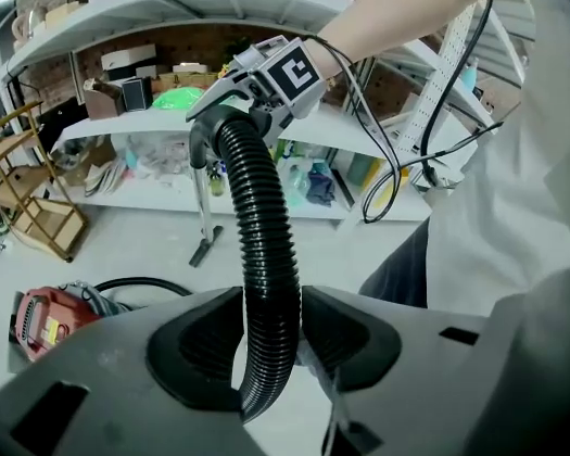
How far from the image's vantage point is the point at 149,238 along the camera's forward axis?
732 millimetres

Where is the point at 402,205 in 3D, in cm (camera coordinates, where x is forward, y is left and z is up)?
(112.3, -90.0, 15.1)

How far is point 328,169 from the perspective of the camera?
1.053 m

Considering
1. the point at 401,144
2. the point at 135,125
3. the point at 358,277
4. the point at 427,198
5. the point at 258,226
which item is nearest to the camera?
the point at 258,226

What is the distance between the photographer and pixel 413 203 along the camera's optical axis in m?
1.193

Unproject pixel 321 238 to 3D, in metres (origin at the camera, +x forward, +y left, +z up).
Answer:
(1.007, -0.226, -0.065)

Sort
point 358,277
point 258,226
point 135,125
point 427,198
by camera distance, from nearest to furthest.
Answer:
point 258,226
point 135,125
point 358,277
point 427,198

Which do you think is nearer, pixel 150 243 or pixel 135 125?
pixel 135 125

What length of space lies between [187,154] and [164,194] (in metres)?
0.309

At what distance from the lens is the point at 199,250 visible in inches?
29.07

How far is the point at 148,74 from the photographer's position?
439 mm

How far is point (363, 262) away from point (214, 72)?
4.802 ft

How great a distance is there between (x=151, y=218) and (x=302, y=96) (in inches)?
40.65

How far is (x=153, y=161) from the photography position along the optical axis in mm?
723

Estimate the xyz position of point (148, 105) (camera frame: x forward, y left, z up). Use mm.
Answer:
(393, 504, 440)

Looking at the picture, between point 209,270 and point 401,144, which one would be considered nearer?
point 401,144

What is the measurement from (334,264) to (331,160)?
2.794 feet

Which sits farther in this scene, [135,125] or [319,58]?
[135,125]

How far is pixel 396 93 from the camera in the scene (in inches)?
34.23

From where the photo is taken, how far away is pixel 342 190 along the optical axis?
1.051 meters

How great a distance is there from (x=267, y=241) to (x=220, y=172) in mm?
737

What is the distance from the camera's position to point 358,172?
1043mm

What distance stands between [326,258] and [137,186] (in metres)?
1.136
